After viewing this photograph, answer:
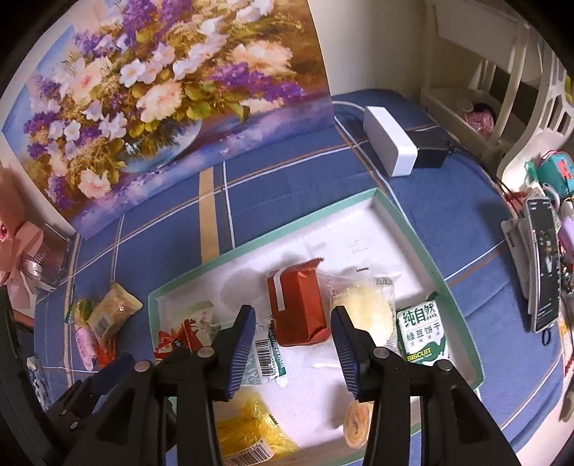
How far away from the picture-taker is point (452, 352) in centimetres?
15.9

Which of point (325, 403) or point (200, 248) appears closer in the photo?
point (325, 403)

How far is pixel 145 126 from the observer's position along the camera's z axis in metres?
0.243

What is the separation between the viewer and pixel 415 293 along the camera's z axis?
19.4cm

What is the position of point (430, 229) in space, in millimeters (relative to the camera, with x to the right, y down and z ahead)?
(162, -26, 218)

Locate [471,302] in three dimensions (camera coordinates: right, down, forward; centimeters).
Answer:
(19.6, 5.5, 17.5)

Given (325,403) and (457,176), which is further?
(457,176)

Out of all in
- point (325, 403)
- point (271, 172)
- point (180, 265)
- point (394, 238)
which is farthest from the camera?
point (271, 172)

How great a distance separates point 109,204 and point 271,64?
38.5cm

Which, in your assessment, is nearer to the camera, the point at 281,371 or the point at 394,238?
the point at 281,371

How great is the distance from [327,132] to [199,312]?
318 millimetres

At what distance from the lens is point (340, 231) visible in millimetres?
238

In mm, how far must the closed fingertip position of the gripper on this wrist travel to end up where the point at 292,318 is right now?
55

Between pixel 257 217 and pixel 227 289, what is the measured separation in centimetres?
9.6

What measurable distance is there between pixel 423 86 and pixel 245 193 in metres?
0.479

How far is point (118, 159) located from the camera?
0.264 metres

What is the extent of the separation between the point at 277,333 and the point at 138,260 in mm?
259

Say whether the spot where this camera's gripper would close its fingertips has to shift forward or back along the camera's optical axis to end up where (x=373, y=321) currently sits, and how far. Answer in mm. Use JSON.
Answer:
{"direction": "forward", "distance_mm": 29}

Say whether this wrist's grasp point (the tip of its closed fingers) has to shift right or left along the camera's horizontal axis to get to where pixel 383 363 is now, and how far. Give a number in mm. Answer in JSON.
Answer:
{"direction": "right", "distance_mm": 33}

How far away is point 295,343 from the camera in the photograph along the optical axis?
0.566 feet

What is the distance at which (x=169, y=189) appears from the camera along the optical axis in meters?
0.341

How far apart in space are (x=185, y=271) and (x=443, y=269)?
0.308 meters

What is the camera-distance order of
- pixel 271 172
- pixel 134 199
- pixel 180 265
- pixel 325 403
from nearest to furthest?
1. pixel 325 403
2. pixel 180 265
3. pixel 271 172
4. pixel 134 199

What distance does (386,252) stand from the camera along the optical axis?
0.218m

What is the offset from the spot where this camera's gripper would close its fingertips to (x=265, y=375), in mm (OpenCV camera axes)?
(-23, 70, 38)

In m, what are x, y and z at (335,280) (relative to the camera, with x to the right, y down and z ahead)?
(0.038, 0.024, 0.183)

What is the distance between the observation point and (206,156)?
31.8 cm
